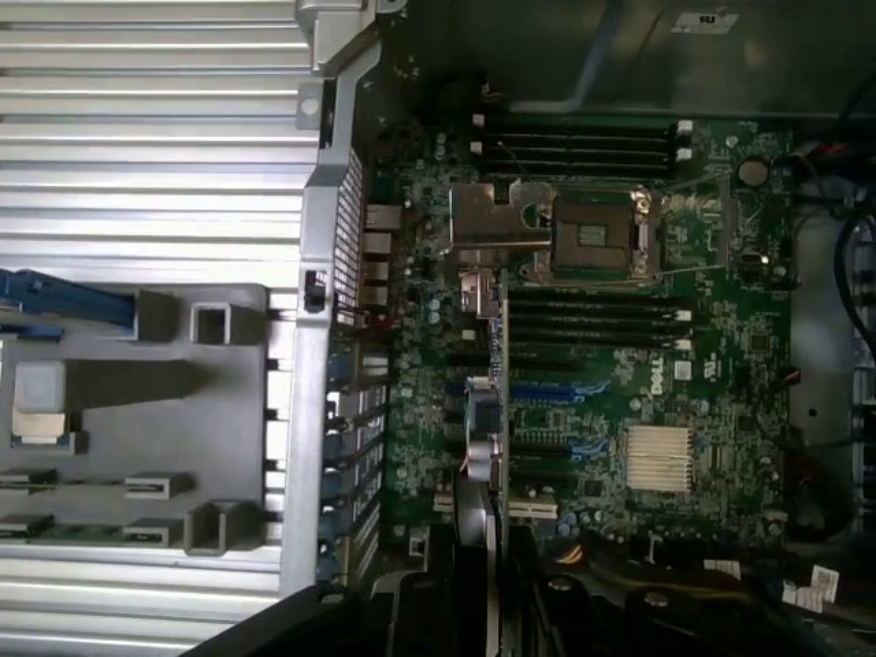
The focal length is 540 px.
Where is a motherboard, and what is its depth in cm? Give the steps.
Position in the image: (649, 372)
Opposite edges: (390, 330), (788, 331)
Size in pixels = sqrt((788 - 390)^2 + (331 - 330)^2) = 398 px
True size: about 28.5 cm
Depth = focal length * true size / size in pixels = 540 * 28.5 / 398 = 38.7 cm
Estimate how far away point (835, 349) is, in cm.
37.6
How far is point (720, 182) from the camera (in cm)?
38.8
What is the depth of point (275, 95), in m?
0.439
